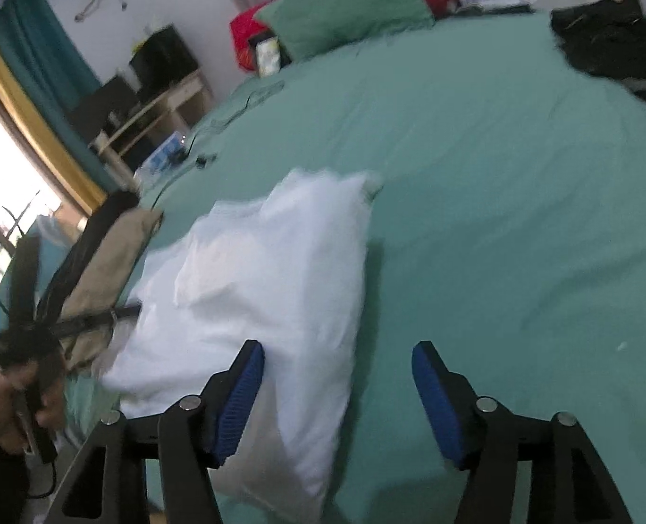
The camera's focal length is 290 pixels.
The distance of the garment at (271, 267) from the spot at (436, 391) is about 9.9 cm.
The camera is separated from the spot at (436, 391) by 8.1 cm.
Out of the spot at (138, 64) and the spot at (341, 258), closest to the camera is the spot at (341, 258).
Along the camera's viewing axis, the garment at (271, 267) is 14.8 cm out.
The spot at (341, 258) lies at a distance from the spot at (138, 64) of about 226.3 cm.
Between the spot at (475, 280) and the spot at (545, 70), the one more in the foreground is the spot at (475, 280).
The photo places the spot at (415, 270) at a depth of 17.4 cm.
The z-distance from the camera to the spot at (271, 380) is 11.9 cm.
